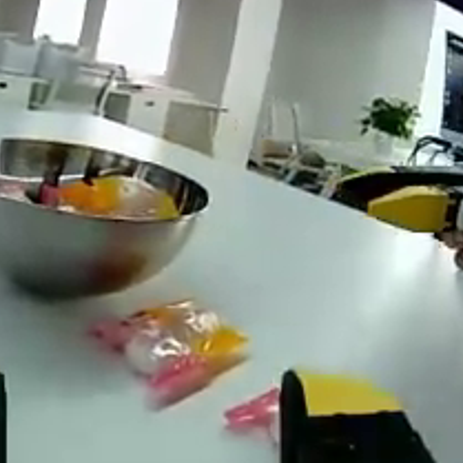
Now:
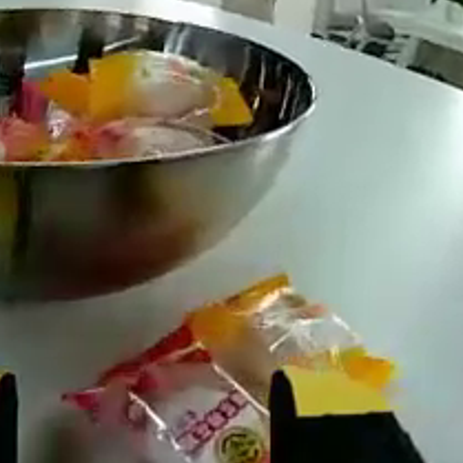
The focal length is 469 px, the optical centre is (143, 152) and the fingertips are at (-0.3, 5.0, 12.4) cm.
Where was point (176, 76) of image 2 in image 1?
[139, 191]
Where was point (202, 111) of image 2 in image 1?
[153, 210]
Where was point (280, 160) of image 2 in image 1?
[190, 230]
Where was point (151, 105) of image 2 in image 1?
[126, 205]
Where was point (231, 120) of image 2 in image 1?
[169, 215]
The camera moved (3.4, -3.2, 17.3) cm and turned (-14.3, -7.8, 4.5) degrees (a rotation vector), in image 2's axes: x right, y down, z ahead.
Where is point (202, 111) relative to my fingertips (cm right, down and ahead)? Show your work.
Match in image 1: (153, 210)
Lens distortion: small
Corrected for the turn = (153, 210) rotated by (14.3, 7.8, -4.5) degrees = (218, 89)
Shift in y = 89 − 111 = -22 px
Pixels from centre = 89 − 152 = -63 px
Depth = (focal length × move down − pixels from centre × move ahead) / shift = (469 × (-3.2) − (-63) × 17.3) / (-22) = (-1500.8 − (-1089.9)) / (-22) = -410.9 / (-22) = 18.7 cm
Right of the camera = (x − centre x) × depth / focal length = (202 − 143) × 18.7 / 469 = 2.4 cm
Down from the camera = (y − centre y) × depth / focal length = (111 − 152) × 18.7 / 469 = -1.6 cm
From the fingertips = (right, down, depth) − fingertips = (2.4, -1.6, 18.7) − (-0.3, 5.0, 12.4) = (2.7, -6.6, 6.3) cm
Between the fingers? no
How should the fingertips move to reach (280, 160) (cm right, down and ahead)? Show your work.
Match in image 1: (190, 230)
Lens distortion: small
Corrected for the turn = (190, 230) rotated by (14.3, 7.8, -4.5) degrees = (257, 106)
Shift in y = 106 − 160 = -54 px
Pixels from centre = 106 − 152 = -46 px
Depth = (focal length × move down − pixels from centre × move ahead) / shift = (469 × (-3.2) − (-46) × 17.3) / (-54) = (-1500.8 − (-795.8)) / (-54) = -705 / (-54) = 13.1 cm
Right of the camera = (x − centre x) × depth / focal length = (280 − 143) × 13.1 / 469 = 3.8 cm
Down from the camera = (y − centre y) × depth / focal length = (160 − 152) × 13.1 / 469 = 0.2 cm
From the fingertips = (right, down, depth) − fingertips = (3.8, 0.2, 13.1) − (-0.3, 5.0, 12.4) = (4.1, -4.8, 0.7) cm
Between the fingers? no
